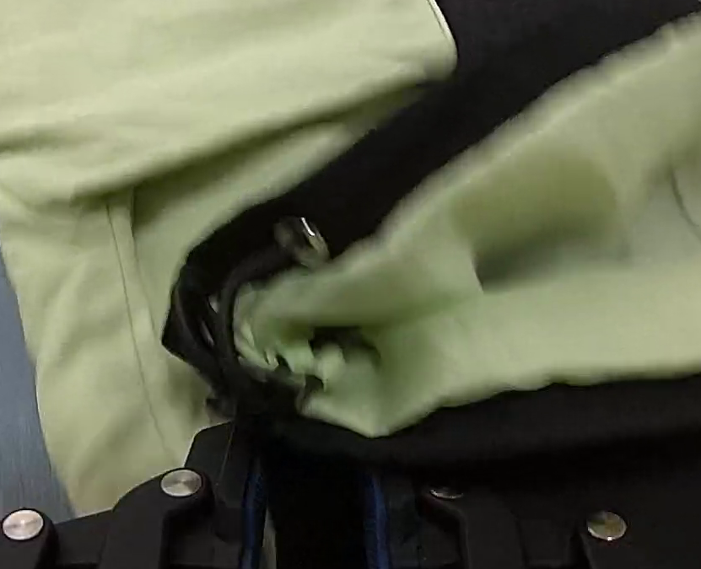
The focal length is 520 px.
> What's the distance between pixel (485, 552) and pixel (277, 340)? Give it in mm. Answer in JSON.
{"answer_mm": 57}
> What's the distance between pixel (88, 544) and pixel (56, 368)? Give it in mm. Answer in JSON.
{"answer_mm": 55}
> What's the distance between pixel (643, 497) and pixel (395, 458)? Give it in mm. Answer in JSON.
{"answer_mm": 81}
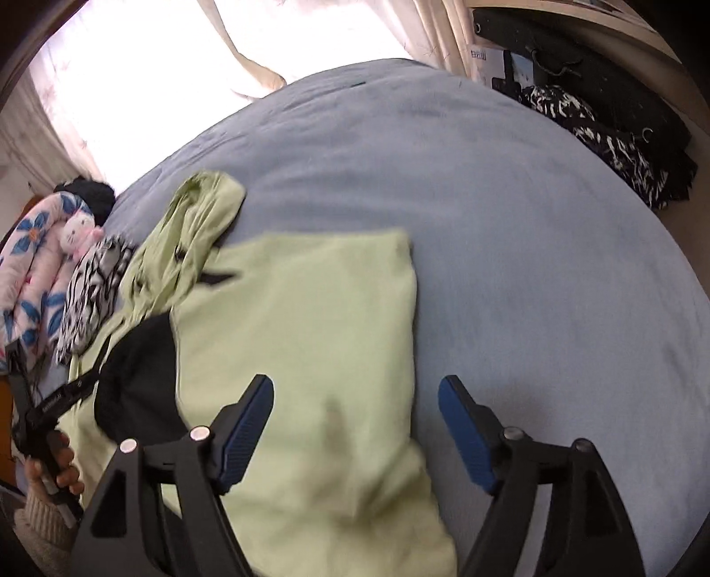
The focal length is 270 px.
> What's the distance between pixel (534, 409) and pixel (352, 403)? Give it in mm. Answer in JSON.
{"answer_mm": 115}
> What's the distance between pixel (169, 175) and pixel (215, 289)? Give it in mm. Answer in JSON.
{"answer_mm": 672}
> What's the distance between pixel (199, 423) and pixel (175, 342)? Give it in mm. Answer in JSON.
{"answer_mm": 103}
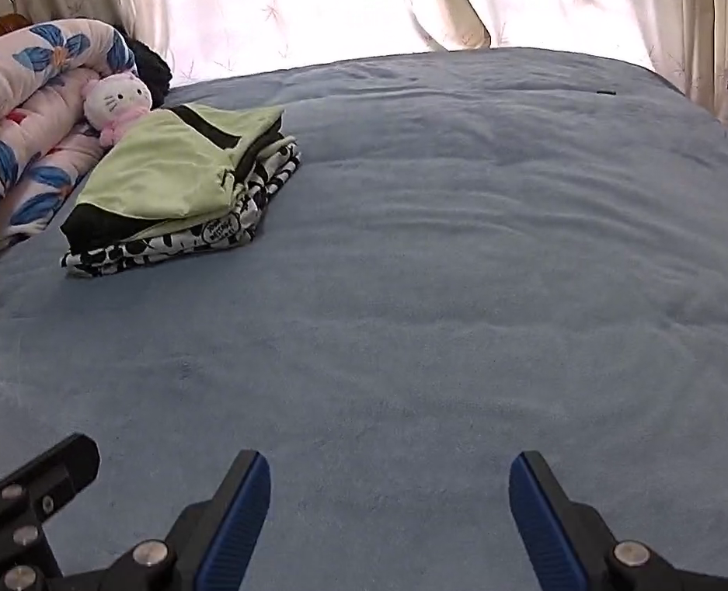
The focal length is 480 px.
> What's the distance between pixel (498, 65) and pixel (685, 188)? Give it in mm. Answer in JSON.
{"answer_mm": 650}
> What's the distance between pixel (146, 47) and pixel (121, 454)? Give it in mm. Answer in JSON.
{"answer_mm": 1334}
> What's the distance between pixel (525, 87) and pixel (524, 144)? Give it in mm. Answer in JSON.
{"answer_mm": 306}
